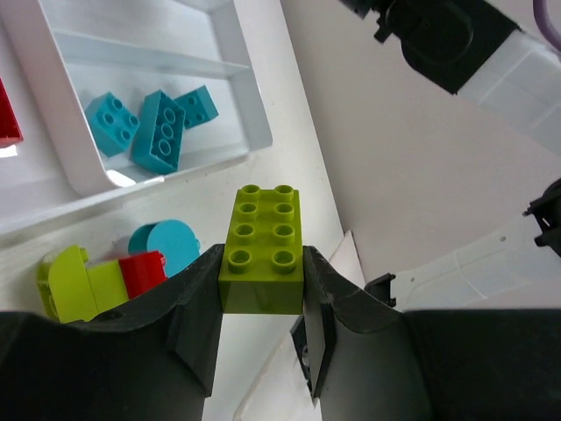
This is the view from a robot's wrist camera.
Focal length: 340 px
Input: For an observer opposite the camera and looking at it, does the lime green brick @ column 261, row 269 appear to the left of the long teal lego @ column 156, row 146?
Output: yes
Input: If pixels are streamed from the bottom row upward, does the lime green brick @ column 261, row 269 arrive after the long teal lego @ column 156, row 146?
Output: no
Input: Turn the picture a quarter turn clockwise: would the lime green brick @ column 261, row 269 be above or below the long teal lego @ column 156, row 146?
Output: below
Input: Taking the top-left corner as the origin, which would have the maximum y pixel coordinate, the lime green brick @ column 261, row 269 or the long teal lego @ column 156, row 146?
Output: the lime green brick
